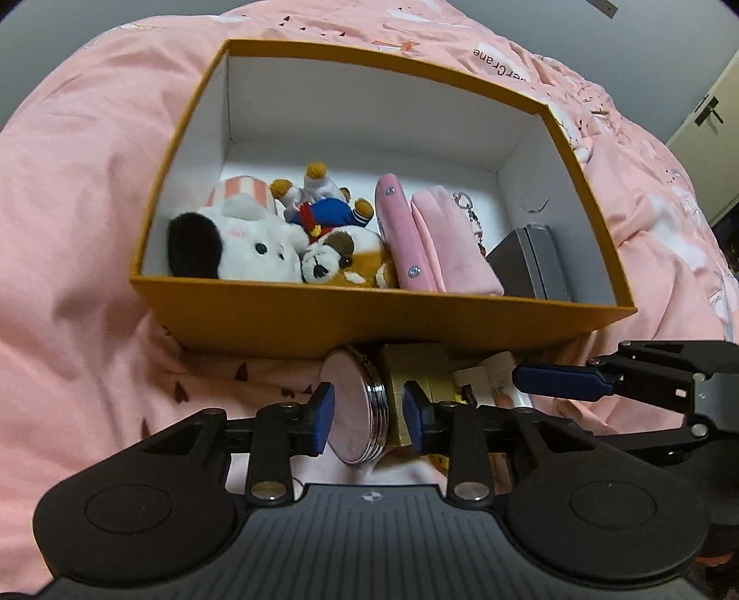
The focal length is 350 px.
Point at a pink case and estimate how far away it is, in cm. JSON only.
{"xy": [396, 221], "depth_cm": 21.1}
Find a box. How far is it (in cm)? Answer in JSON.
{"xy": [273, 107], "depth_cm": 26.4}
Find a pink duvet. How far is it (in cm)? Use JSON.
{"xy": [93, 378], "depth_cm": 11.8}
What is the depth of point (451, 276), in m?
0.199
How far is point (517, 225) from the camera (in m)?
0.332
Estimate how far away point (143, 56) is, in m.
0.192
